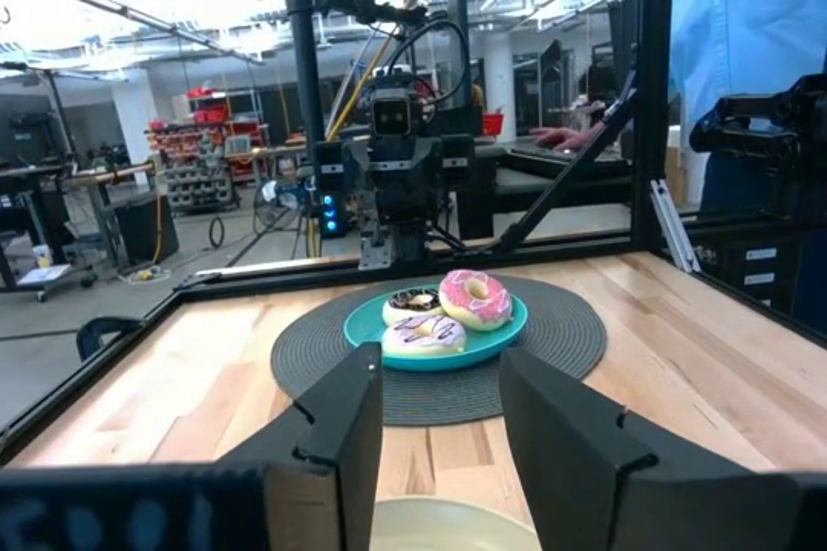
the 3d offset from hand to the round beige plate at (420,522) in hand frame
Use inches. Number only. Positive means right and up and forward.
[+0.0, -6.1, +4.2]
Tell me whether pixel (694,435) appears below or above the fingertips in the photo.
below
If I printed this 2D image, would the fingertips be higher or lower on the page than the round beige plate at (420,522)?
higher
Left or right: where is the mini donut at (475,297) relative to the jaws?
right
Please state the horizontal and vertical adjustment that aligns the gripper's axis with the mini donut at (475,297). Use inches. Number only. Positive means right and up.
[+2.2, -4.6]
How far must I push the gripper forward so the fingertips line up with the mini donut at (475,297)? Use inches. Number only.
13.1
